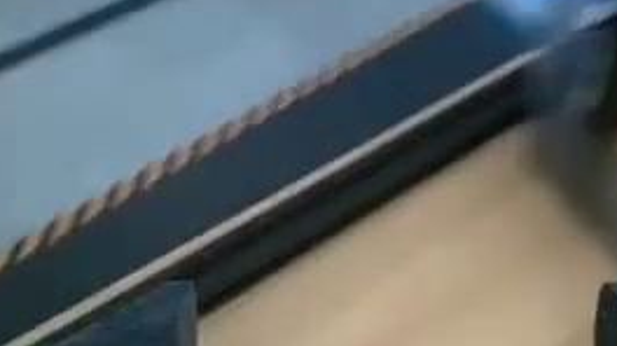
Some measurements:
**Question:** depth from camera for the spot at x=569, y=71
**Answer:** 33.2 centimeters

**Question:** Depth estimate for the spot at x=64, y=127, please.
**Answer:** 153.0 centimeters

**Question:** What's the depth of the spot at x=290, y=305 in this frame?
**Answer:** 33.3 centimeters

**Question:** How far does the spot at x=491, y=111 lie from the point of view of this shot?
**Answer:** 38.7 centimeters

**Question:** If you measured straight from the spot at x=569, y=71 to the spot at x=491, y=111 with a ruler, what would you get?
**Answer:** 6.0 centimeters

**Question:** Give the 3D distance separating the spot at x=290, y=305 and the spot at x=64, y=127.
**Answer:** 130.0 centimeters

**Question:** Please report the distance between the lens and the spot at x=297, y=255.
**Answer:** 34.9 centimeters

